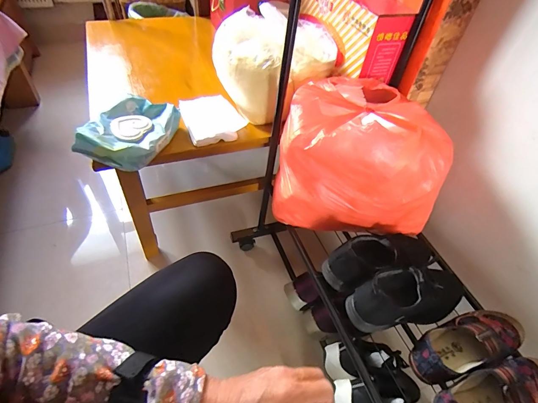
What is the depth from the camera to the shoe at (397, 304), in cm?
60.6
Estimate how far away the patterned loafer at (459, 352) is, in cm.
56.5
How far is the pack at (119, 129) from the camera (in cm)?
65.2
